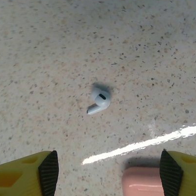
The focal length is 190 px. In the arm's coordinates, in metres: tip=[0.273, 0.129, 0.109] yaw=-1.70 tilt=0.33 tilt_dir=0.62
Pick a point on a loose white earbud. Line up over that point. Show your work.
Loose white earbud: at (99, 101)
Spot straight below the gripper: (131, 102)
Offset right in the image ≈ -0.030 m
Offset up in the image ≈ 0.002 m
Image right, in the arm's axes = (cos(yaw), sin(yaw)) = (cos(-1.70), sin(-1.70)) = (-0.129, -0.992)
Image up, in the arm's axes = (-sin(yaw), cos(yaw)) = (0.992, -0.129)
Move = offset right * image right + offset up * image up = -0.030 * (-0.129, -0.992) + 0.002 * (0.992, -0.129) = (0.006, 0.030) m
Target = tip + move = (0.273, 0.129) + (0.006, 0.030) = (0.279, 0.159) m
Distance to move = sqrt(0.006^2 + 0.030^2) = 0.031 m
Lined up before moving (within 0.02 m)? 0.031 >= 0.02, so no
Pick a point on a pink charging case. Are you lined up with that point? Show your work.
Pink charging case: at (142, 188)
Spot straight below the gripper: (131, 102)
Offset right in the image ≈ 0.013 m
Offset up in the image ≈ -0.088 m
Image right, in the arm's axes = (cos(yaw), sin(yaw)) = (cos(-1.70), sin(-1.70)) = (-0.129, -0.992)
Image up, in the arm's axes = (-sin(yaw), cos(yaw)) = (0.992, -0.129)
Move = offset right * image right + offset up * image up = 0.013 * (-0.129, -0.992) + (-0.088) * (0.992, -0.129) = (-0.089, -0.002) m
Target = tip + move = (0.273, 0.129) + (-0.089, -0.002) = (0.184, 0.127) m
Distance to move = sqrt((-0.089)^2 + (-0.002)^2) = 0.089 m
Lined up (within 0.02 m)? 0.089 >= 0.02, so no
